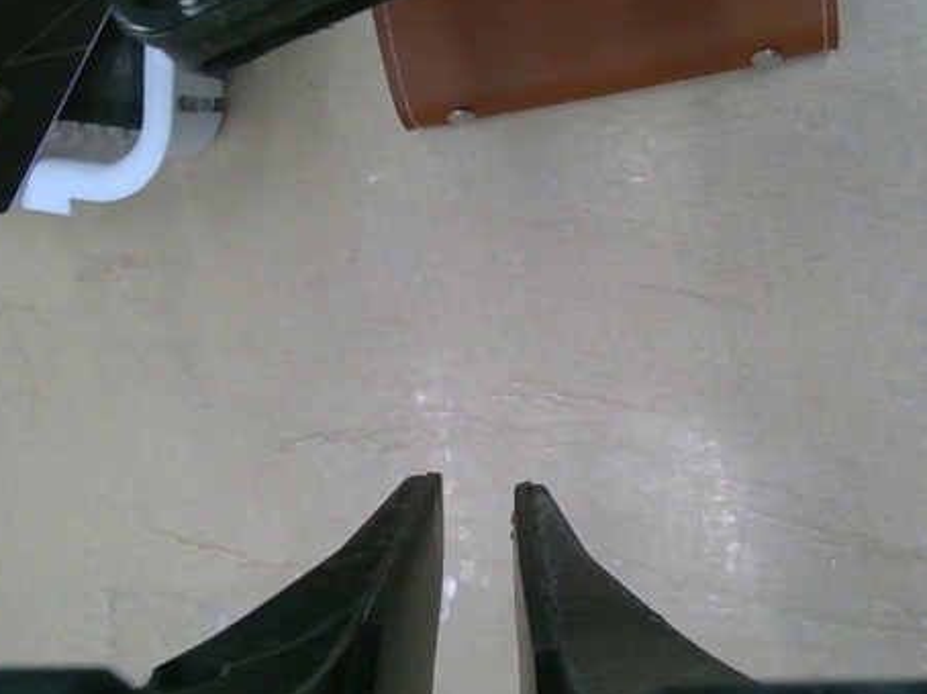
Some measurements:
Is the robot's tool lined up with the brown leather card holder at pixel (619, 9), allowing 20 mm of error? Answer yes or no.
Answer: No.
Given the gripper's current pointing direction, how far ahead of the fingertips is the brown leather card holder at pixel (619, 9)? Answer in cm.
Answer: About 10.8 cm.
